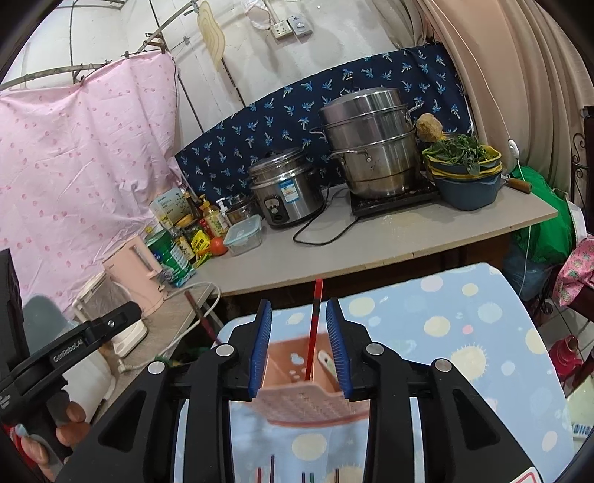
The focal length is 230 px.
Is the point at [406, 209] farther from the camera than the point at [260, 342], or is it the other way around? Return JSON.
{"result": "point at [406, 209]"}
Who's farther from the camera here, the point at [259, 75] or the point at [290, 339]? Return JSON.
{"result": "point at [259, 75]"}
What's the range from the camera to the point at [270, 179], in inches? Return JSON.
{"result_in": 30.3}
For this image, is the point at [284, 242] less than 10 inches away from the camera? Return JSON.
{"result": false}
